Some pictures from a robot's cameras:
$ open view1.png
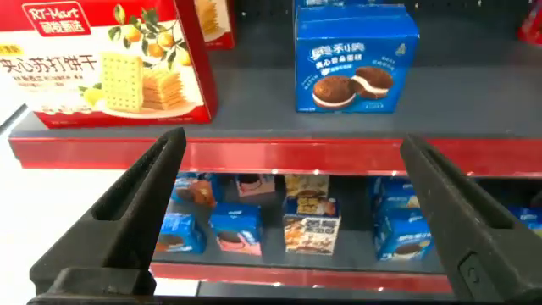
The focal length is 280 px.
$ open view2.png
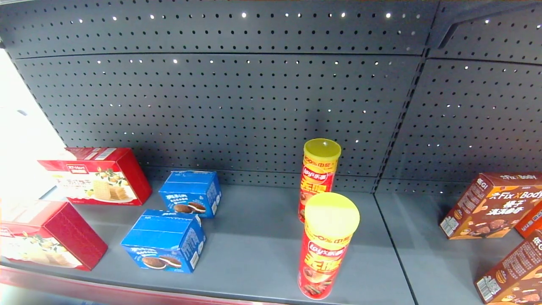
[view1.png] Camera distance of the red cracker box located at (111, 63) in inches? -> 10.4 inches
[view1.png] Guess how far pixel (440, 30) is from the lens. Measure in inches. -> 17.1 inches
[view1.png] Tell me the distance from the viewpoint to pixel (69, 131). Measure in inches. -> 13.0 inches
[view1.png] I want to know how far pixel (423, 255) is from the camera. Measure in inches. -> 23.2 inches
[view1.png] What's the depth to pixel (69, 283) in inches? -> 2.4 inches
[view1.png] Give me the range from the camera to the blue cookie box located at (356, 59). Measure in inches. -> 10.8 inches
